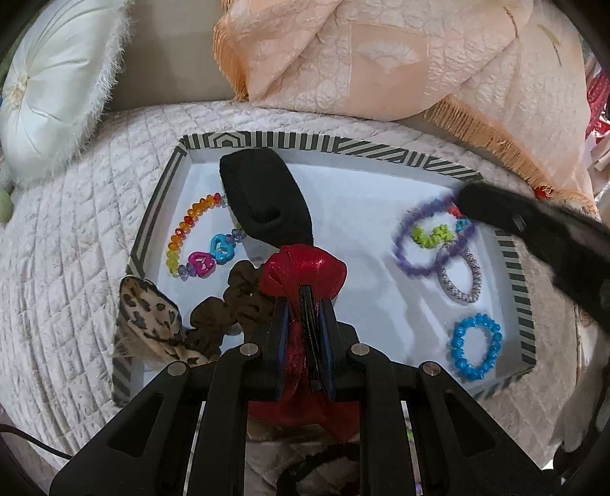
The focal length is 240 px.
Depth to the spot at pixel (499, 252), please. Roughly is fine. That's 186 mm.
the spot at pixel (349, 337) further than 200 mm from cam
Return a boolean. False
What is the distance between the camera and the spot at pixel (293, 258)? Roughly is fine. 121 mm from the camera.
Can you estimate how far the spot at pixel (349, 337) is from the spot at pixel (368, 132)? Roughly is fine. approx 270 mm
